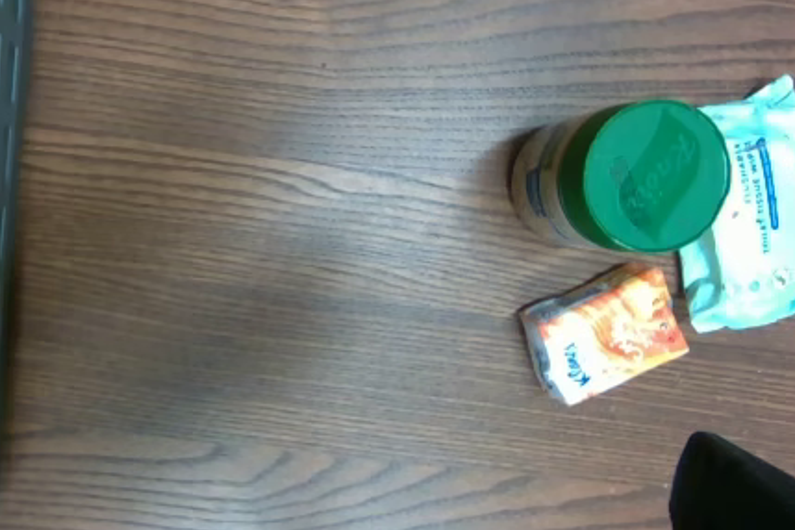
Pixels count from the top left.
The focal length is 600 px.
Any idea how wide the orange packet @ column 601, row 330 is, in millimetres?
around 54 millimetres
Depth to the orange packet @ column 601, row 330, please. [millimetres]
around 316 millimetres
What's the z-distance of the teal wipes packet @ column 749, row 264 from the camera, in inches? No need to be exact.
around 13 inches
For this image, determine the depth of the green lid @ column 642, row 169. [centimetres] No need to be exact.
around 24 centimetres
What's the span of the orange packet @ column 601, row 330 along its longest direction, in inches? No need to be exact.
around 3 inches
